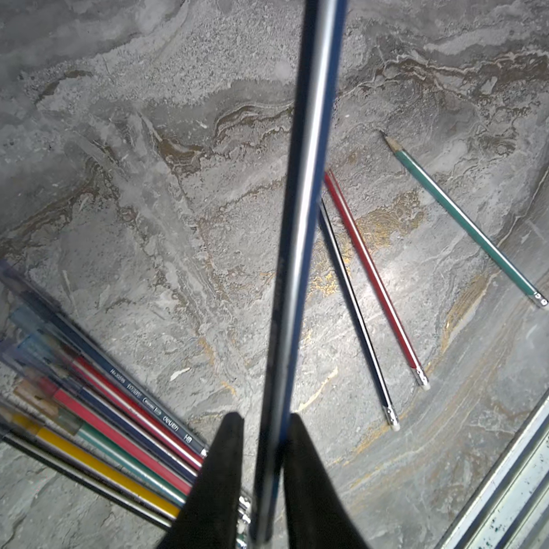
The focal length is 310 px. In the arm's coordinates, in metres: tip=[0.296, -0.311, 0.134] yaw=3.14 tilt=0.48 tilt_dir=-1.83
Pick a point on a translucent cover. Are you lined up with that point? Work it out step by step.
Translucent cover: at (23, 289)
Going straight down, the gripper lands at: (265, 433)
Offset right in the image: about -0.141 m
Offset up in the image: about 0.033 m
Image right, in the arm's axes = (cos(yaw), sin(yaw)) = (cos(3.14), sin(3.14)) = (-1.000, 0.002)
Image up, in the arm's axes = (-sin(yaw), cos(yaw)) = (-0.002, -1.000)
Move = offset right * image right + offset up * image up = -0.141 * (-1.000, 0.002) + 0.033 * (-0.002, -1.000) = (0.141, -0.033) m
Target = tip + move = (0.296, -0.311) + (0.141, -0.033) = (0.437, -0.344) m
Distance to move = sqrt(0.141^2 + (-0.033)^2) = 0.145 m
Lined up (within 0.02 m)? 0.145 >= 0.02, so no
